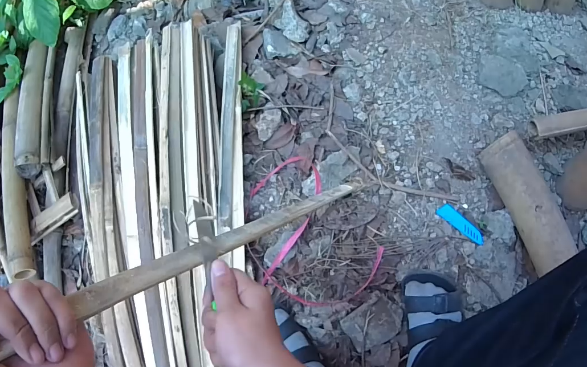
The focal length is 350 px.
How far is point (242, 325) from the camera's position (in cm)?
25.7

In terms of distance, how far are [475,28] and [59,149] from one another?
1049 mm

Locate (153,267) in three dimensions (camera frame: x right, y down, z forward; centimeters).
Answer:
(-11.3, 6.6, 26.1)

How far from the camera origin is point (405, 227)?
0.606 meters

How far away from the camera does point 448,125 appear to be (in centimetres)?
63.0

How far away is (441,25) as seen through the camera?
2.232 feet

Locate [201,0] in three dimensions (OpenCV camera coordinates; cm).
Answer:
(-23.6, -51.1, 84.7)

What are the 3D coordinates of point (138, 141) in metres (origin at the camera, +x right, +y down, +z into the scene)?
(-0.318, -0.097, 0.681)

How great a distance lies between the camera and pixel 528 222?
47.6 cm

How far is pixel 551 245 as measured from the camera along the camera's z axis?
44.6cm

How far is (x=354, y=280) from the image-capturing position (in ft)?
1.992

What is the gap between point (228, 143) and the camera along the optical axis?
27.01 inches

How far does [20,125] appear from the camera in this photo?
2.294 feet
